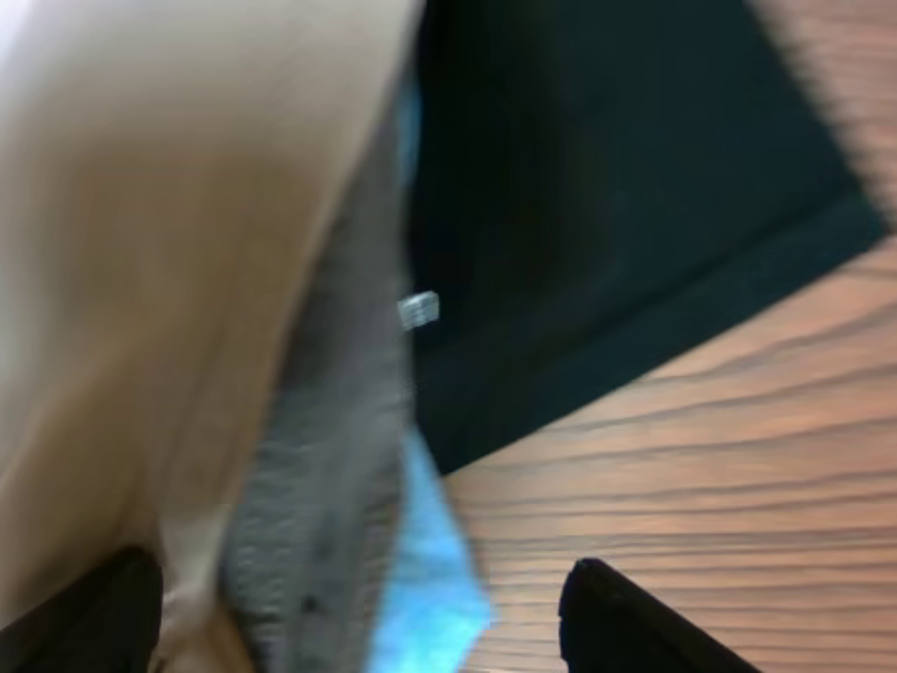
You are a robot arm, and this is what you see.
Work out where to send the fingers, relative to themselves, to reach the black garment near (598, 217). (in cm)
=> 5.6 cm right, then 3.5 cm up, then 8.0 cm forward
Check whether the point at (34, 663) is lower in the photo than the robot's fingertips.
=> yes
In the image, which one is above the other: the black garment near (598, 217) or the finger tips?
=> the black garment near (598, 217)
